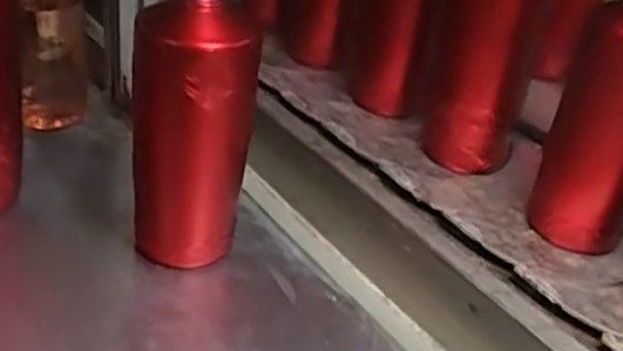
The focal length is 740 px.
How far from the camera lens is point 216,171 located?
1.732 ft

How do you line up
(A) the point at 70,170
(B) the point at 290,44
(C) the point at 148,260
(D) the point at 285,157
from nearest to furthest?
(C) the point at 148,260 < (A) the point at 70,170 < (D) the point at 285,157 < (B) the point at 290,44

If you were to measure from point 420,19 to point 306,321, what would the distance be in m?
0.337

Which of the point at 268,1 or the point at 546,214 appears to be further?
the point at 268,1

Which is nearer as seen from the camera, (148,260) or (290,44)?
(148,260)

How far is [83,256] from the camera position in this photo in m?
0.563

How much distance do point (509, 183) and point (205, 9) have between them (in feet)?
1.120

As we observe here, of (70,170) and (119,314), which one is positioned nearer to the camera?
(119,314)

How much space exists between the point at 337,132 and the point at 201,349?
0.288 meters

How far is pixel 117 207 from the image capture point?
23.93 inches

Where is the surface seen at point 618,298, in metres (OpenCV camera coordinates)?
(0.227, 0.091, 0.557)

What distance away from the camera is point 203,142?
0.505 meters

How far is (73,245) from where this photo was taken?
574 millimetres

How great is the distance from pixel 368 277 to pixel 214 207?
17.3 cm

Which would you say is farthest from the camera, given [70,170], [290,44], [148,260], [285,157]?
[290,44]

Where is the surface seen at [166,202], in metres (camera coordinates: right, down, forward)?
(-0.105, 0.019, 0.537)

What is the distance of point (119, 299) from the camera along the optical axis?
52.5 cm

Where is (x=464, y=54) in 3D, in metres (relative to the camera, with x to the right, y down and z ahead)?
(0.141, -0.112, 0.686)

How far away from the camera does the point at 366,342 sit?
1.715 feet

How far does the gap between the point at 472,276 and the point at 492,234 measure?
7.5 centimetres

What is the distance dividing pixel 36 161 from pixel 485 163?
1.317 feet

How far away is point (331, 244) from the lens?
2.263 ft

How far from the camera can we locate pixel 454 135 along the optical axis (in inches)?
26.99
